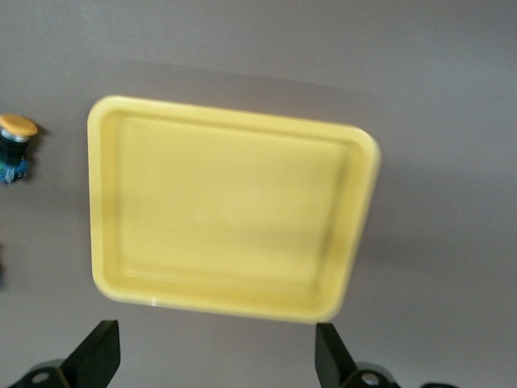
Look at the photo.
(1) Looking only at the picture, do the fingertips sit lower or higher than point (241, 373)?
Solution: In the picture, the fingertips appear higher than point (241, 373).
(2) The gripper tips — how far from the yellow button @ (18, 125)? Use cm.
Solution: Approximately 36.2 cm.
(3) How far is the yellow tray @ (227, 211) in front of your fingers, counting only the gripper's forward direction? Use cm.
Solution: About 27.3 cm.
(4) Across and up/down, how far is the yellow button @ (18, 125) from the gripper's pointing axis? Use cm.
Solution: It's 24.5 cm left and 12.9 cm up.
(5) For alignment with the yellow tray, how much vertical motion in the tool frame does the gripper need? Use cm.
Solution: Around 2.4 cm up, I think.
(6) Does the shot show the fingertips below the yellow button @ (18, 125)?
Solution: Yes.
